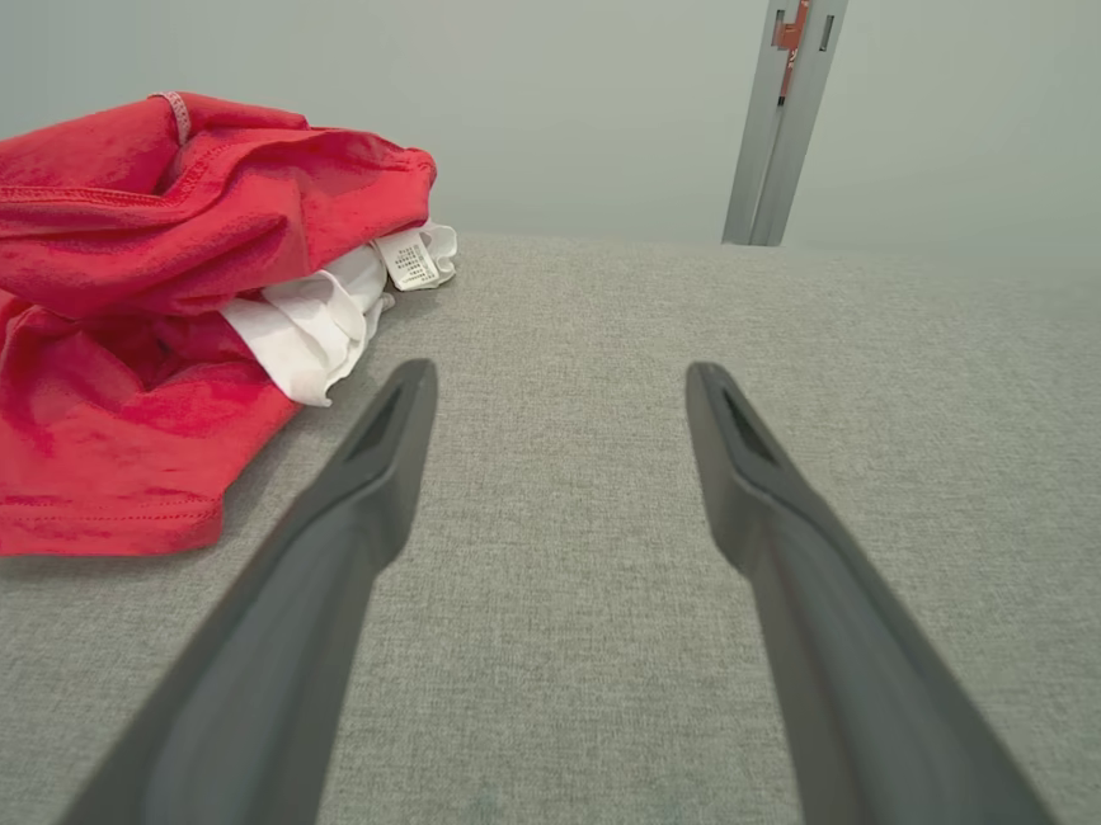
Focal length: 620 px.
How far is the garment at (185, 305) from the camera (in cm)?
24.3
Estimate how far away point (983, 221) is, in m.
0.740
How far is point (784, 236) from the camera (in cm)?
76.5
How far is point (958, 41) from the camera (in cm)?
63.8
